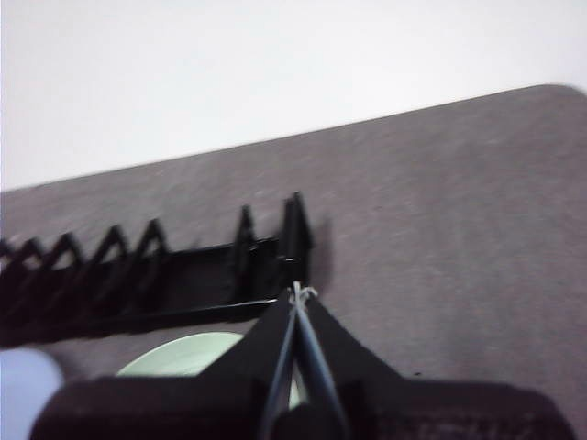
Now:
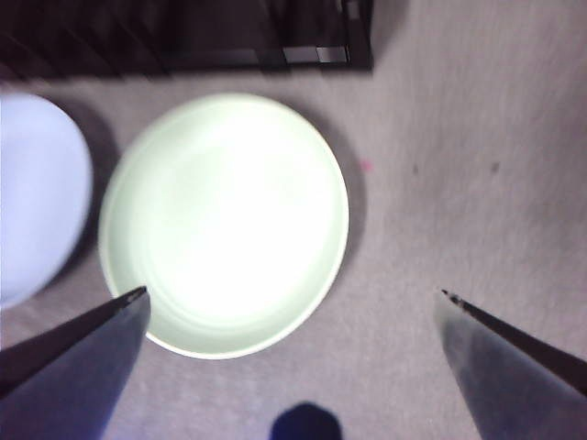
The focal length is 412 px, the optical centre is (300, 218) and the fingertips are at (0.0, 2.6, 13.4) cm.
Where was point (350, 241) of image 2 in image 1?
out of view
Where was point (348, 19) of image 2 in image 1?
[292, 271]
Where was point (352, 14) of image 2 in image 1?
[294, 269]
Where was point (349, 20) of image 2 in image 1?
[293, 271]
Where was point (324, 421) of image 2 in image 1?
out of view
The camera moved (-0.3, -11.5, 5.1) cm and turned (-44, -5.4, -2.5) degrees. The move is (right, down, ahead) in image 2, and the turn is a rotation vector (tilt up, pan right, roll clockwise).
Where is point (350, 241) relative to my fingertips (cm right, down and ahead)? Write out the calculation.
Match in image 1: out of view, so can't triangulate
Depth by eye ≈ 30.9 cm
Right of the camera = (x - centre x) * depth / focal length = (350 - 300) * 30.9 / 412 = 3.8 cm
Down from the camera = (y - centre y) * depth / focal length = (241 - 218) * 30.9 / 412 = 1.7 cm
From the fingertips = (right, down, depth) - fingertips = (3.8, 1.7, 30.9) - (0.0, 2.6, 13.4) = (3.8, -0.9, 17.5) cm
Between the fingers? no
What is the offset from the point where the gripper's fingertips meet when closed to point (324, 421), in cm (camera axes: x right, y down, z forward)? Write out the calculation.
Match in image 1: out of view, so can't triangulate
Depth by eye ≈ 29.1 cm
Right of the camera ≈ 1.6 cm
Down from the camera ≈ 14.2 cm
From the fingertips = (right, down, depth) - fingertips = (1.6, 14.2, 29.1) - (0.0, 2.6, 13.4) = (1.6, 11.6, 15.7) cm
Between the fingers? no
